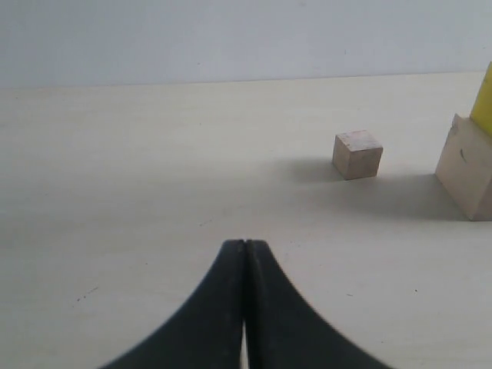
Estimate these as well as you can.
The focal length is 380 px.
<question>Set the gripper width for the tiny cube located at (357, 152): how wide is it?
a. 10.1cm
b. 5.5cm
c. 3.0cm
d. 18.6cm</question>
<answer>b. 5.5cm</answer>
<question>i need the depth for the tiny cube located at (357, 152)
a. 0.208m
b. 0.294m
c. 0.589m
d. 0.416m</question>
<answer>d. 0.416m</answer>
